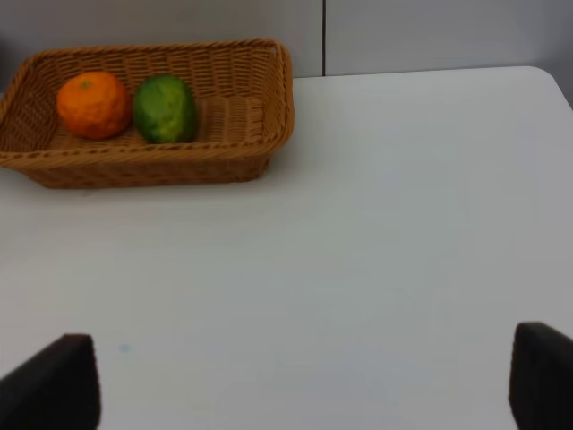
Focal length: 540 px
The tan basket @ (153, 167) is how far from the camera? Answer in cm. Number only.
49.7
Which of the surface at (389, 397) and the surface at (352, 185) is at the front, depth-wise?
surface at (389, 397)
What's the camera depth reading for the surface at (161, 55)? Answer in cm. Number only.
58.8
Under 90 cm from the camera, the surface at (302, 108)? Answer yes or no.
Yes
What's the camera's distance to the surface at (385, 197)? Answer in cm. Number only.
50.7
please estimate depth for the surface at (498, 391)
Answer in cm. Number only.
37.0
